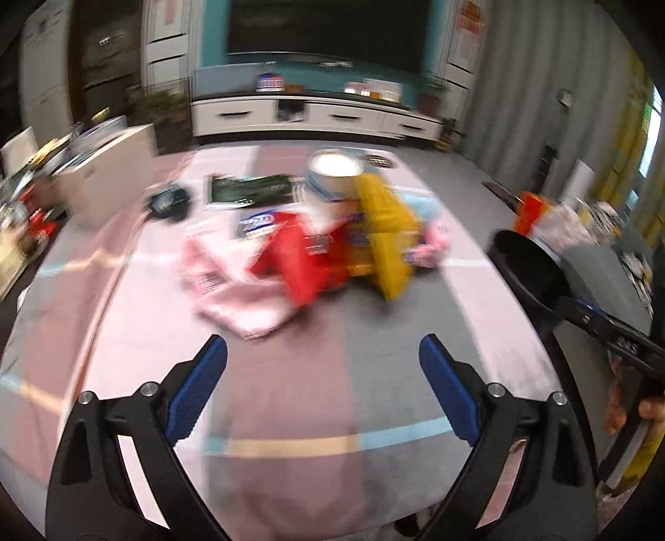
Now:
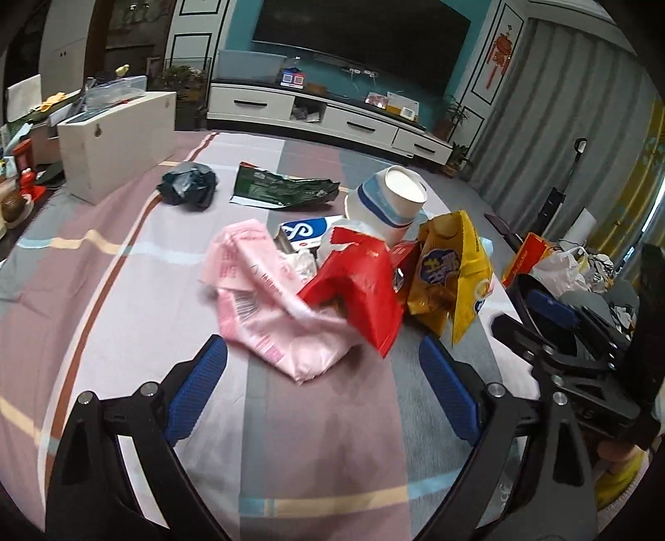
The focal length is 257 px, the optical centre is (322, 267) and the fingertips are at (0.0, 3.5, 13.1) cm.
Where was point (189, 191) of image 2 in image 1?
[165, 207]
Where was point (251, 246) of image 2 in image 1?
[207, 238]
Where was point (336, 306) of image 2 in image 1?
[279, 274]
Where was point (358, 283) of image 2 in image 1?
[286, 252]
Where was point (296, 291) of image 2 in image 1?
[242, 267]
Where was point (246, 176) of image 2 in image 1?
[214, 185]
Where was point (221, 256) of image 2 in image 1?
[187, 250]
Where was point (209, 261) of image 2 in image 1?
[180, 255]
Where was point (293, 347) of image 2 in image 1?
[248, 311]
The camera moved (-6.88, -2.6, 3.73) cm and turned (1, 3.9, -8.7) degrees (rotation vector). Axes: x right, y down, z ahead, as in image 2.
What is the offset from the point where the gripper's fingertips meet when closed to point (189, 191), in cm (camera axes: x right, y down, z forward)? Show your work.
In image 1: (165, 207)
Lens distortion: too large to triangulate
Depth by eye ≈ 25.7 cm
Right of the camera ≈ -15.3 cm
Down from the camera ≈ -8.8 cm
From the fingertips = (right, down, depth) − fingertips = (-15.3, -8.8, 25.7) − (0.0, 3.5, 13.1) = (-15.3, -12.3, 12.6) cm
Between the fingers? no
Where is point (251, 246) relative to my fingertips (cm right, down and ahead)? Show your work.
In image 1: (207, 238)
Lens distortion: too large to triangulate
Depth by eye ≈ 18.0 cm
Right of the camera ≈ -5.1 cm
Down from the camera ≈ -1.6 cm
From the fingertips = (right, down, depth) − fingertips = (-5.1, -1.6, 18.0) − (0.0, 3.5, 13.1) = (-5.1, -5.1, 4.9) cm
Between the fingers? no
